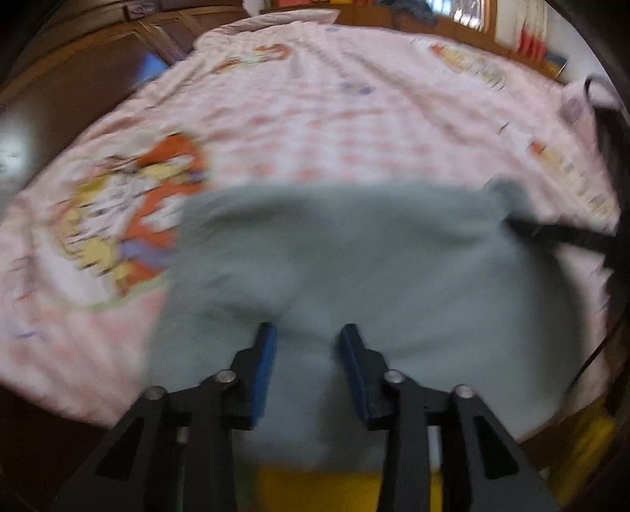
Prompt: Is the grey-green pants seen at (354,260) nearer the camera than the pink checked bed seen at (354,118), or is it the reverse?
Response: The grey-green pants.

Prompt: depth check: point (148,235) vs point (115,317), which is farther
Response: Point (148,235).

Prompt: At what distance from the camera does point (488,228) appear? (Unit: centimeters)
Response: 14.0 cm.

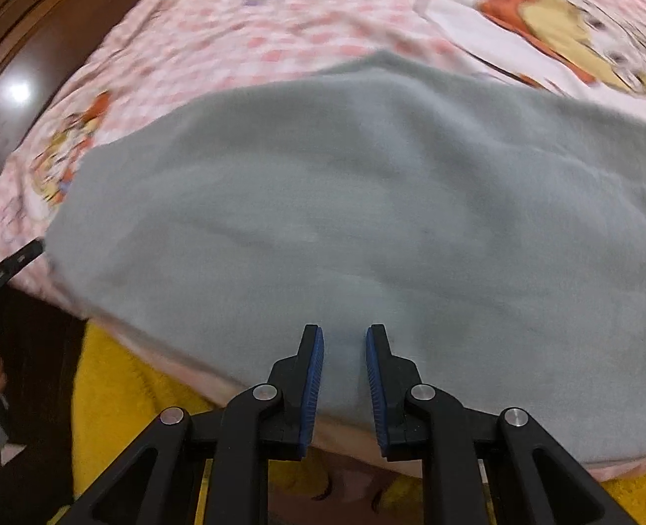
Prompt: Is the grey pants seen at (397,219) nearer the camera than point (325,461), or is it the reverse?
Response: The grey pants seen at (397,219).

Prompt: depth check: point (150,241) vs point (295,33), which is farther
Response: Point (295,33).

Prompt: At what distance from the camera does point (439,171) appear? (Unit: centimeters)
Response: 13.3 cm.

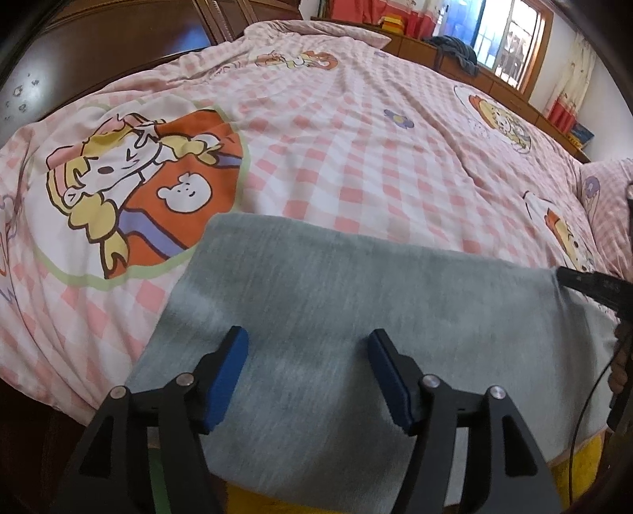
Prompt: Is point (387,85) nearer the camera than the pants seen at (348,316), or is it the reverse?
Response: The pants seen at (348,316).

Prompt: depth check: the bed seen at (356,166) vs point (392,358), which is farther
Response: The bed seen at (356,166).

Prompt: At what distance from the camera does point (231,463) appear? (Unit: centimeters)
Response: 8.0 cm.

